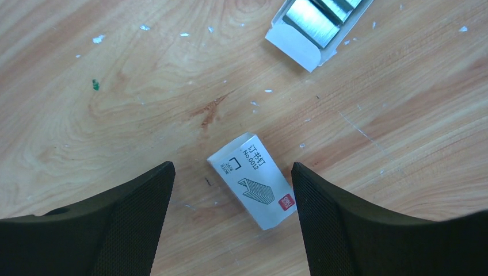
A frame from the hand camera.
**check: width of the small white box near <243, 163> < 5 centimetres? (yes/no)**
Yes.

**Estimate the distance between the camera and the small white box near <243, 163>. Measure in centimetres. Digits only.**
13.6

**What would the small white box near <243, 163> measure tip to tip? Measure in centimetres. Digits only.**
5.6

